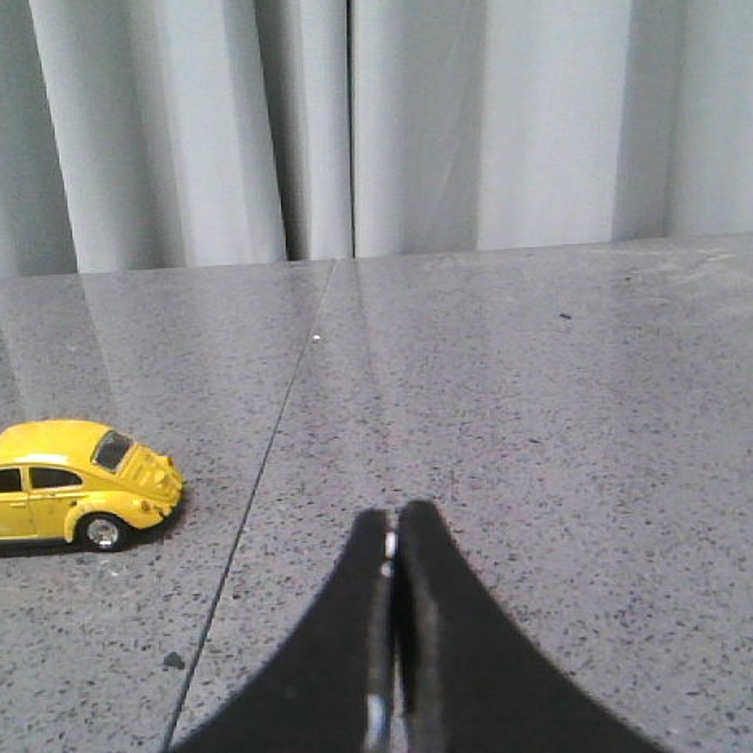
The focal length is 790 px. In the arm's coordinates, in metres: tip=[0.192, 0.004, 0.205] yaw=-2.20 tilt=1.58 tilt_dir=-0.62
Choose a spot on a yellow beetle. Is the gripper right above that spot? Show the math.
Yellow beetle: at (71, 480)
Where the gripper would land: below the image
Error right in the image ≈ -0.132 m
Error up in the image ≈ 0.160 m
Image right, in the arm's axes = (cos(yaw), sin(yaw)) = (cos(-2.20), sin(-2.20)) = (-0.589, -0.808)
Image up, in the arm's axes = (-sin(yaw), cos(yaw)) = (0.808, -0.589)
Move = error right × image right + error up × image up = -0.132 × (-0.589, -0.808) + 0.160 × (0.808, -0.589) = (0.207, 0.012) m
Goal = tip + move = (0.192, 0.004) + (0.207, 0.012) = (0.399, 0.016) m
Distance to move = √(0.207² + 0.012²) = 0.207 m
Lined up (within 0.02 m)? 0.207 ≥ 0.02, so no
